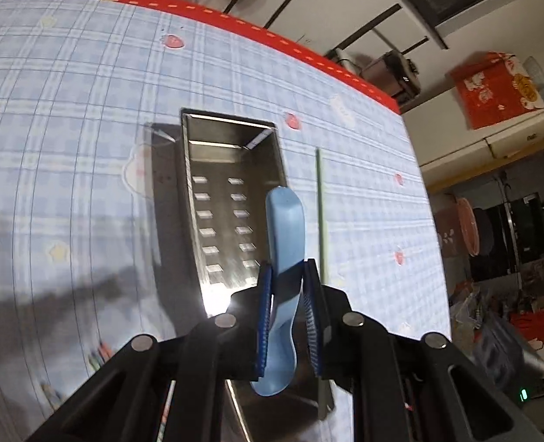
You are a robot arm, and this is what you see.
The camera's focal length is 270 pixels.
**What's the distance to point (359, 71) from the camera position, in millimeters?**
1227 millimeters

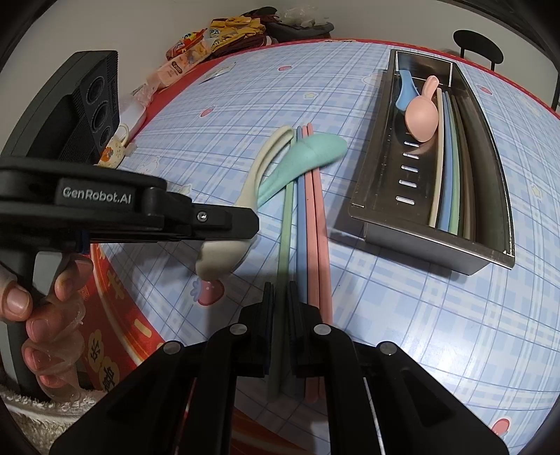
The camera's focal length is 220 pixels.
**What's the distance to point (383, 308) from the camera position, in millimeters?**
107 millimeters

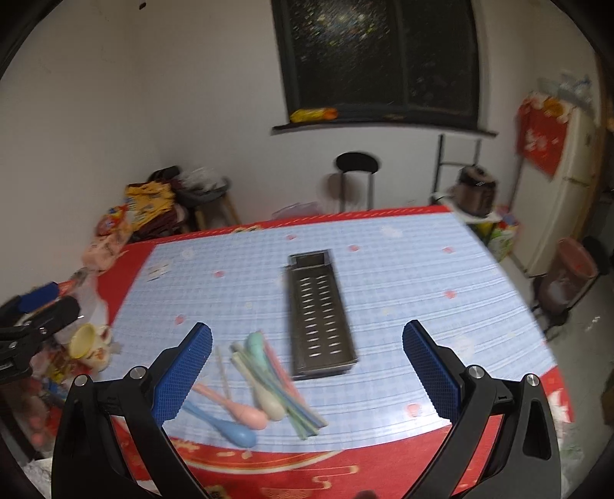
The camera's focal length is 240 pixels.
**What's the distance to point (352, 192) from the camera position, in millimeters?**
1445 millimeters

